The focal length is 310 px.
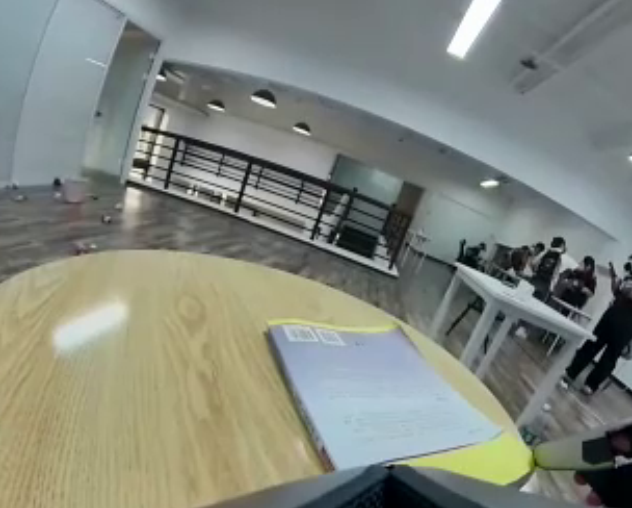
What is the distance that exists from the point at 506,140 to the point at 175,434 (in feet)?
17.171

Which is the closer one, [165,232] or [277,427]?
[277,427]

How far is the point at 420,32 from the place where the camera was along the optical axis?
393.7 centimetres

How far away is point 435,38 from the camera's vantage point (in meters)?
3.906

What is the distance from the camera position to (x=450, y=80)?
4168mm

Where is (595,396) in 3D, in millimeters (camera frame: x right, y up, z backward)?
(3113, -1511, -2400)

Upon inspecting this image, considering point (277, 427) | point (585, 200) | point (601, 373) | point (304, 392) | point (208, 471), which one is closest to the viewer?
point (208, 471)

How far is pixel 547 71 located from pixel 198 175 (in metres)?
5.337

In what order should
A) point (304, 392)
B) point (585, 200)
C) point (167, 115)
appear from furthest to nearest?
point (167, 115) > point (585, 200) > point (304, 392)

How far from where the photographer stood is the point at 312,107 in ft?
18.246

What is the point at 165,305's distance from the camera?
343 mm

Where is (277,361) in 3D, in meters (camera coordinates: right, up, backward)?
(-0.040, -0.104, -0.301)

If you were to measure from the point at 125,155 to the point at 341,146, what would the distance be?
11.522ft

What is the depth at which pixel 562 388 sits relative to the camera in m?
2.352

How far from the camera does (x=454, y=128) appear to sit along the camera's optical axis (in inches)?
168.52

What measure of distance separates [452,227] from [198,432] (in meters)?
5.687

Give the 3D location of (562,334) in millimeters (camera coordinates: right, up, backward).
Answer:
(1144, -340, -1150)

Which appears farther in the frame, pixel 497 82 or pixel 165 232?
pixel 497 82

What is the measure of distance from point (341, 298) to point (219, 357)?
0.310 meters

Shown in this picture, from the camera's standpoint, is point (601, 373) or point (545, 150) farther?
point (545, 150)

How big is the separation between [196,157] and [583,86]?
18.900ft

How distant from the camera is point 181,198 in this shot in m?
5.173

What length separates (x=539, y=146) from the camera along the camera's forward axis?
13.253 feet
